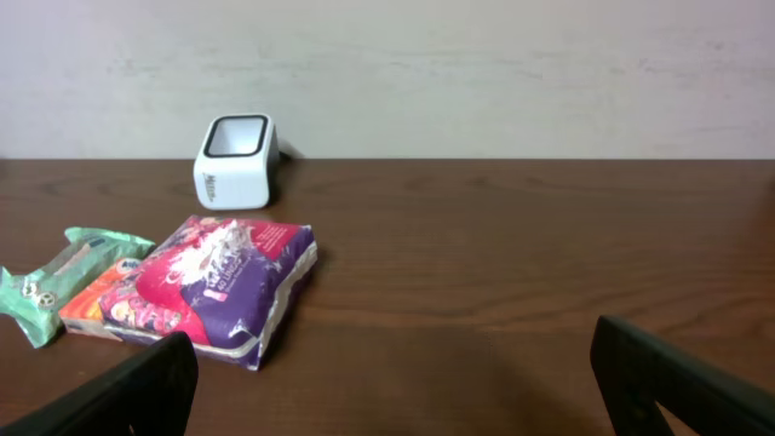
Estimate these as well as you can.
(1) Is the green pack at (36, 292) farther from the right or left edge of the photo? Format: JSON
Solution: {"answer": "right"}
(2) Which side of the image centre has room free of the green pack at (36, 292), right or left? Format: JSON
Solution: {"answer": "right"}
(3) Which border of the frame, right or left, lies furthest from the purple pack at (213, 286)? Format: JSON
Solution: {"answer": "right"}
